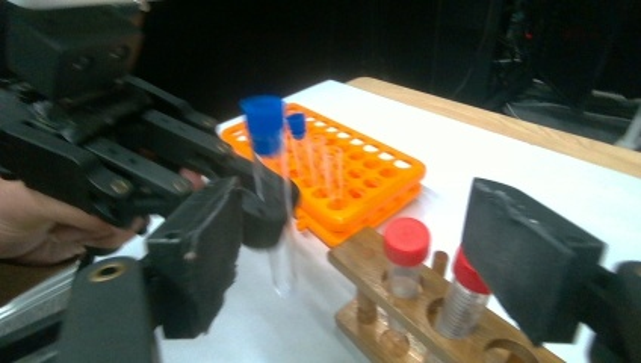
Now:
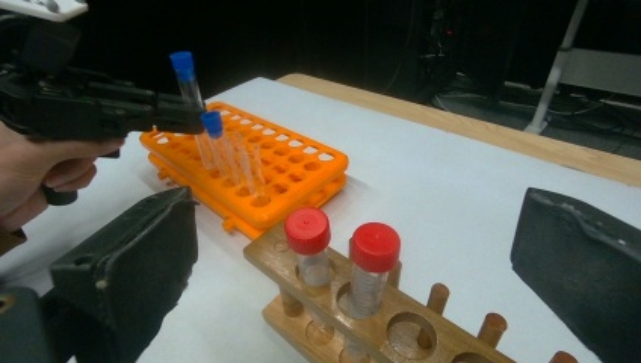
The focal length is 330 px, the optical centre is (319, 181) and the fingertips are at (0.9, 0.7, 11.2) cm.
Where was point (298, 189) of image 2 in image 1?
[374, 195]
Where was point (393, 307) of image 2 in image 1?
[490, 332]
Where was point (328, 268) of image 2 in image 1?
[417, 281]
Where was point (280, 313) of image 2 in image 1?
[353, 319]
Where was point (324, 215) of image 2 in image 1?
[424, 228]
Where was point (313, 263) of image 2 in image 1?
[403, 275]
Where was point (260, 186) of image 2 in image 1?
[337, 189]
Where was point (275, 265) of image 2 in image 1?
[360, 271]
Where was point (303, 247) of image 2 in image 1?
[400, 258]
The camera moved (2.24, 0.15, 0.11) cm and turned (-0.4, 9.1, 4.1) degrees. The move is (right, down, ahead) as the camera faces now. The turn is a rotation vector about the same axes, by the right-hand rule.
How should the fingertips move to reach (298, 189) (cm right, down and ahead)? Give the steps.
Same point in image 1: (374, 195)
Lens distortion: small
Corrected for the turn = (374, 195) rotated by (0.4, -9.1, -4.1) degrees = (322, 190)
Disparity in x = 322 - 298 = 24 px
Pixels from centre = 322 - 319 = 3 px
Depth = (focal length * move right - pixels from centre * move ahead) / disparity = (330 * 2.24 - 3 * 0.11) / 24 = (739.2 - 0.33) / 24 = 738.87 / 24 = 30.8 cm
Right of the camera = (x - centre x) * depth / focal length = (298 - 319) * 30.8 / 330 = -2.0 cm
Down from the camera = (y - centre y) * depth / focal length = (189 - 181) * 30.8 / 330 = 0.7 cm
Offset = (right, down, depth) - fingertips = (-2.0, 0.7, 30.8) - (0.9, 0.7, 11.2) = (-2.9, 0.0, 19.6) cm
Between the fingers? no
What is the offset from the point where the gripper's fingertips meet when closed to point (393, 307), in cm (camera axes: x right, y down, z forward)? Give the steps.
Same point in image 1: (490, 332)
Lens distortion: small
Corrected for the turn = (490, 332) rotated by (0.4, -9.1, -4.1) degrees = (437, 309)
Disparity in x = 437 - 393 = 44 px
Pixels from centre = 437 - 319 = 118 px
Depth = (focal length * move right - pixels from centre * move ahead) / disparity = (330 * 2.24 - 118 * 0.11) / 44 = (739.2 - 12.98) / 44 = 726.22 / 44 = 16.5 cm
Right of the camera = (x - centre x) * depth / focal length = (393 - 319) * 16.5 / 330 = 3.7 cm
Down from the camera = (y - centre y) * depth / focal length = (307 - 181) * 16.5 / 330 = 6.3 cm
Offset = (right, down, depth) - fingertips = (3.7, 6.3, 16.5) - (0.9, 0.7, 11.2) = (2.8, 5.6, 5.3) cm
Between the fingers? no
